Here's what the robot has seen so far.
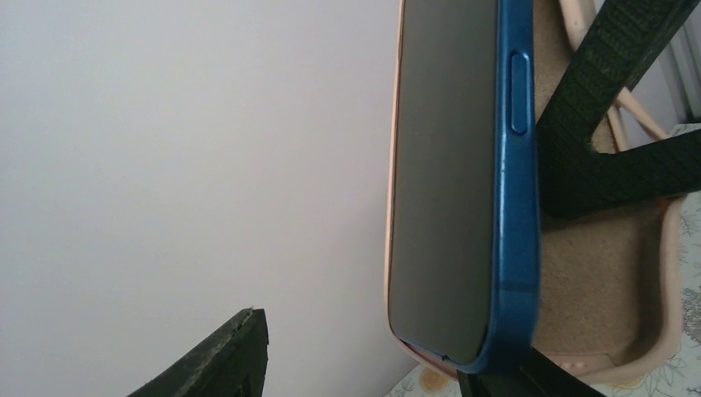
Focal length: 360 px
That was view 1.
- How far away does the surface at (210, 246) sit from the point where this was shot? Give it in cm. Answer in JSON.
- {"value_cm": 35.1}
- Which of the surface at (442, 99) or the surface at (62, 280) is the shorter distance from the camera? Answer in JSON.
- {"value": "surface at (442, 99)"}
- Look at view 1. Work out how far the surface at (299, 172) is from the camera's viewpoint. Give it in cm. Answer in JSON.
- {"value_cm": 36.6}
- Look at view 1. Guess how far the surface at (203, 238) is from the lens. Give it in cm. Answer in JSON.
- {"value_cm": 34.8}
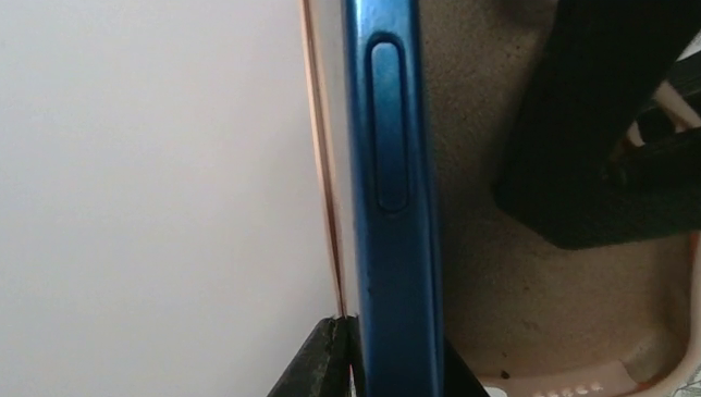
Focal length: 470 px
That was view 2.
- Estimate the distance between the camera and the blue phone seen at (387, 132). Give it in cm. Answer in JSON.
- {"value_cm": 5.2}
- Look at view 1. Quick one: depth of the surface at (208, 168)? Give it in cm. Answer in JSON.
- {"value_cm": 33.9}
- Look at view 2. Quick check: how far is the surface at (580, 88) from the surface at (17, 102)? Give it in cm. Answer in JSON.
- {"value_cm": 31.3}
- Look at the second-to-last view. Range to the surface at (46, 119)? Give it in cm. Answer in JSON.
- {"value_cm": 29.1}
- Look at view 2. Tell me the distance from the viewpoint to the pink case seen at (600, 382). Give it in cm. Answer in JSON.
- {"value_cm": 9.5}
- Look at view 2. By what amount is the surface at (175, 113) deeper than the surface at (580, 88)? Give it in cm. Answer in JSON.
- {"value_cm": 26.2}
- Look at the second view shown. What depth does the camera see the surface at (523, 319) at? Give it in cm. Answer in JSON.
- {"value_cm": 8.7}
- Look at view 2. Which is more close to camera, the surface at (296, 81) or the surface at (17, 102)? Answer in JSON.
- {"value": "surface at (17, 102)"}
